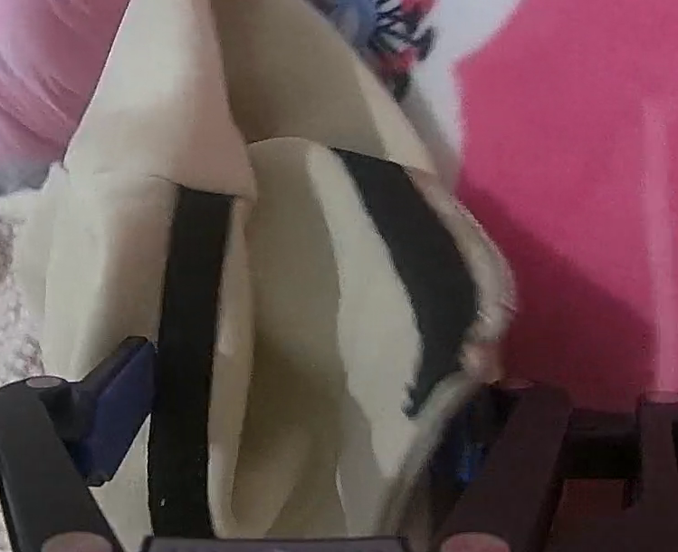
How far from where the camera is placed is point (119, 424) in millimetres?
108

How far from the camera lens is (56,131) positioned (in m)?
0.466

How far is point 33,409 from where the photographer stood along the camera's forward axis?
90 mm

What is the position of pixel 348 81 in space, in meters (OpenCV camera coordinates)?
(0.003, -0.047, 0.159)

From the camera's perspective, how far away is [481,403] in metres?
0.106

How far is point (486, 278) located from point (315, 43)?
0.265 feet

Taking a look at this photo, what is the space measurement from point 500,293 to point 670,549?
0.206ft

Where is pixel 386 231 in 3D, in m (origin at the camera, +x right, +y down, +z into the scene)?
(0.009, -0.008, 0.126)

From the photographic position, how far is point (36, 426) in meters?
0.085

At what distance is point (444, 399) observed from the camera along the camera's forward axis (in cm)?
10.9

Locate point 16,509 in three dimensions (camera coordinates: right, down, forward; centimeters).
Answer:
(-3.5, 2.7, 6.6)

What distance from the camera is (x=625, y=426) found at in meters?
0.092

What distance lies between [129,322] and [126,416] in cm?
2.8

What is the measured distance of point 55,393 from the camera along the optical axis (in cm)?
9.9

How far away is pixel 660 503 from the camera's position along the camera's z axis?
0.216 feet
